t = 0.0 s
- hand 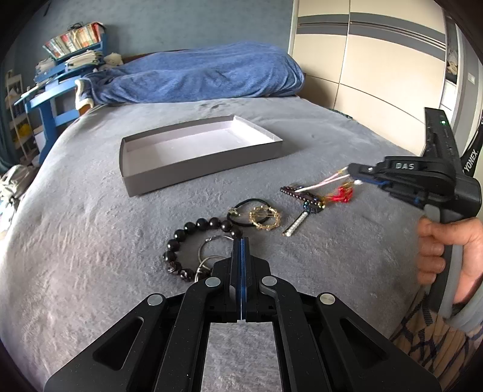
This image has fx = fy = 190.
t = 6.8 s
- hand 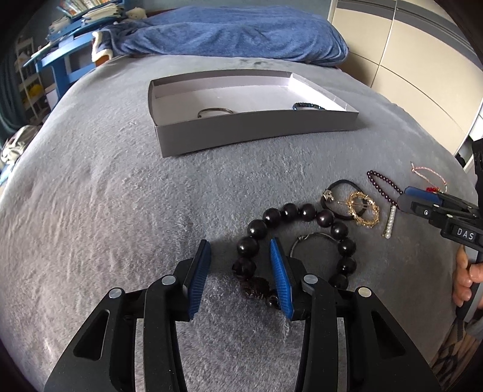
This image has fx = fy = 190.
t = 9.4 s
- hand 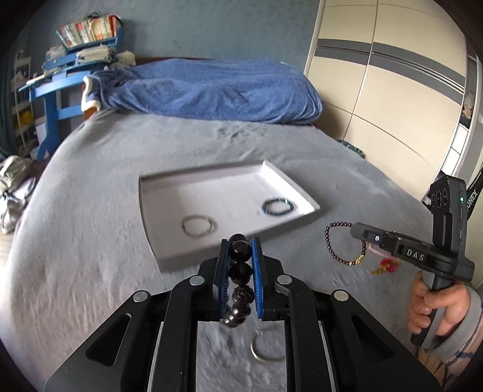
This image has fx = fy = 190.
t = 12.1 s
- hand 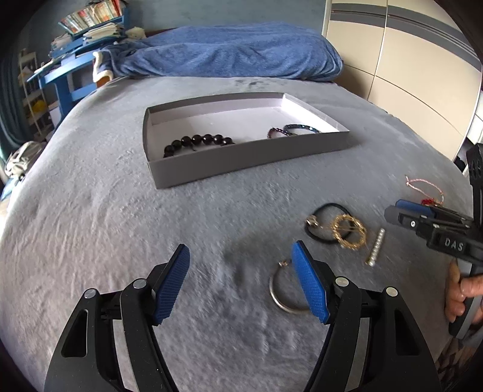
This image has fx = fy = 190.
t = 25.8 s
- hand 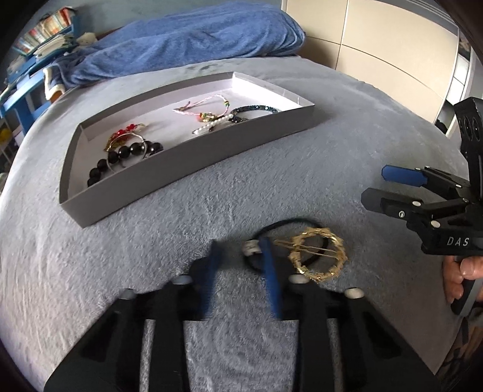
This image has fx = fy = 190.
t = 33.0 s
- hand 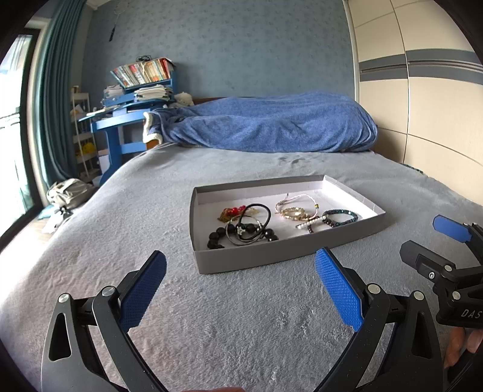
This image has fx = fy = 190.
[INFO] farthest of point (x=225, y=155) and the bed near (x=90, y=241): Point (x=225, y=155).
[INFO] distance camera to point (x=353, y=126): 849 mm.
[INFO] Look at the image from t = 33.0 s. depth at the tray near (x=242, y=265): 199 mm.
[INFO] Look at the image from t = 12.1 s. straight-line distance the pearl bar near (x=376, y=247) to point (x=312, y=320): 98 mm.
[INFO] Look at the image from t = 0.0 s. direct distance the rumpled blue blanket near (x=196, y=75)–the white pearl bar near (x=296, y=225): 996 mm.
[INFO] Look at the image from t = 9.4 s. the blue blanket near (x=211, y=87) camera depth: 845 mm.
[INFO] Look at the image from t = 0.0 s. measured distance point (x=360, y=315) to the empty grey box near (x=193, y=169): 287 mm.
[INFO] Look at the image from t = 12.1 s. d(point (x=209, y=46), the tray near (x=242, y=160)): 908 mm.
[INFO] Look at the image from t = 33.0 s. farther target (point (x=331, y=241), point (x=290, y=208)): Point (x=290, y=208).
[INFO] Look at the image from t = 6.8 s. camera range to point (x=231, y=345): 81 mm.
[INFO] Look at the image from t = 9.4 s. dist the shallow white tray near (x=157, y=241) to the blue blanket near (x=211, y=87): 883 mm.
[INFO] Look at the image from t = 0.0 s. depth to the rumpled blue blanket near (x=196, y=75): 840 mm.
